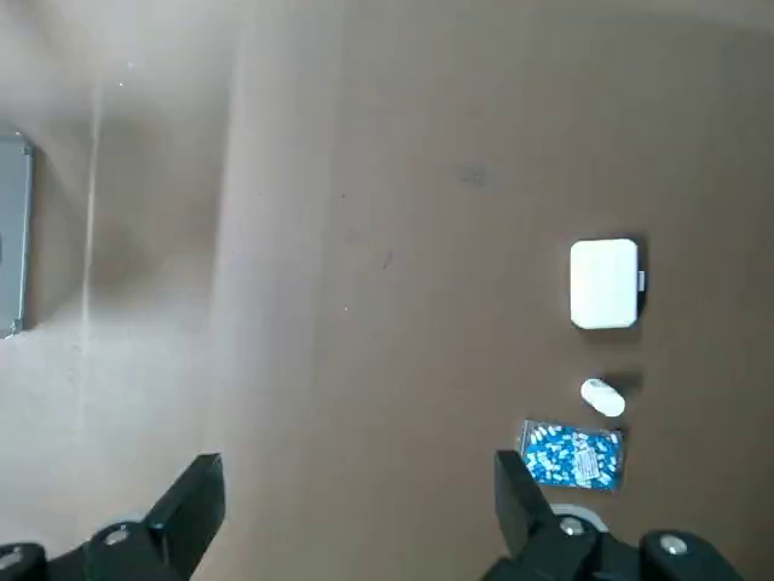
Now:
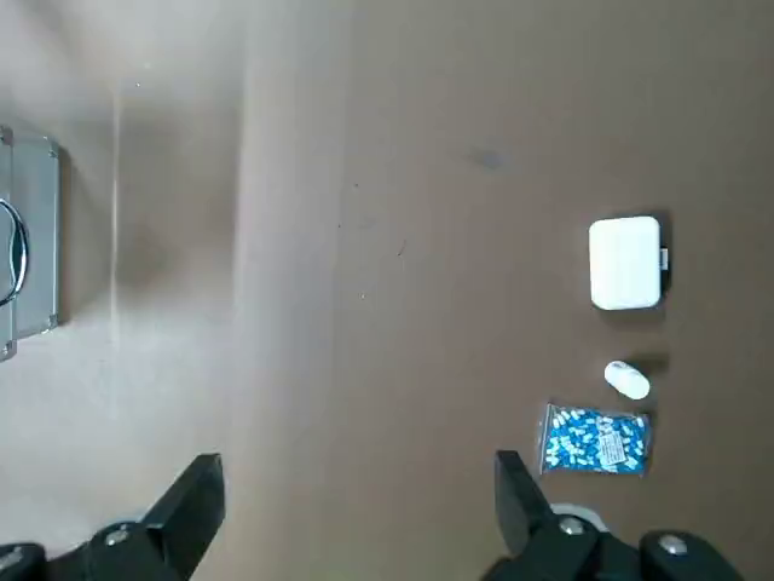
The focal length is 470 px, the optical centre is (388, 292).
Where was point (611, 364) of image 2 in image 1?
[587, 382]
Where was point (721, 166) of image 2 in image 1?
[696, 193]
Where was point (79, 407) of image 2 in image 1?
[43, 414]
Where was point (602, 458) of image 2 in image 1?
[577, 473]
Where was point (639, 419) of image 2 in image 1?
[613, 436]
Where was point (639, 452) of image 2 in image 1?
[612, 468]
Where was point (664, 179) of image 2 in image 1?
[643, 203]
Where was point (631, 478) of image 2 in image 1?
[604, 494]
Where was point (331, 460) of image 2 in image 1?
[308, 473]
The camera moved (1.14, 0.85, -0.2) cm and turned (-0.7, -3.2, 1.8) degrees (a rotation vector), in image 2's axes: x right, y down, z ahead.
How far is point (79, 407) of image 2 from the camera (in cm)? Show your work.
Same point in image 1: (43, 414)
Lens distortion: small
Corrected for the turn = (43, 414) rotated by (0.7, 3.2, -1.8) degrees = (87, 413)
Disparity in x = 87 - 79 = 8 px, too small to triangulate
Depth ≈ 64.6 cm
